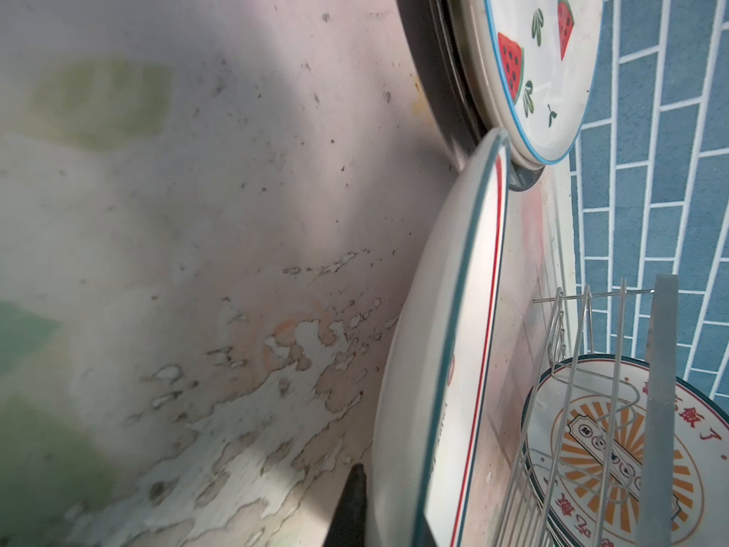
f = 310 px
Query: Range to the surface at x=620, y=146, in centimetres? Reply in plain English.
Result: I'd say 42.3 cm.
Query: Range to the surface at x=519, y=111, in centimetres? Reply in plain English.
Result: I'd say 18.8 cm.
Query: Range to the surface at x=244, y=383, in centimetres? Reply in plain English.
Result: I'd say 9.6 cm.
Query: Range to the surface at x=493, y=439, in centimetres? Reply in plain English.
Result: I'd say 26.7 cm.
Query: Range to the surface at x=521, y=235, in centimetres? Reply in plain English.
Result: I'd say 29.7 cm.
